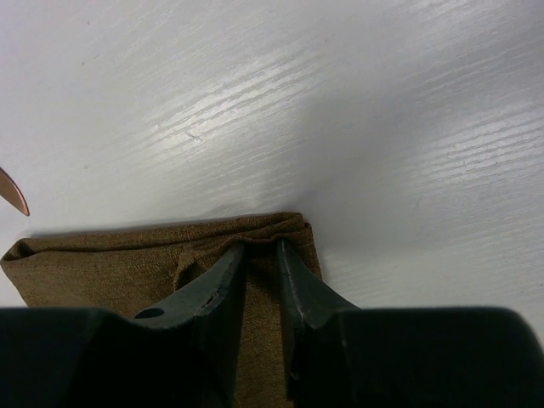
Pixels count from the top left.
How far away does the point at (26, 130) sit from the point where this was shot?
Maybe 16.2 cm.

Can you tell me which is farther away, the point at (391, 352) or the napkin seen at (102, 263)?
the napkin seen at (102, 263)

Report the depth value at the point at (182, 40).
It's about 12.8 cm away.

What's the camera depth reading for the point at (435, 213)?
The depth is 13.4 cm.

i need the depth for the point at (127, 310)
I'd estimate 18.4 cm.

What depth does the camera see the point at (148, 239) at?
16.4 cm, roughly.

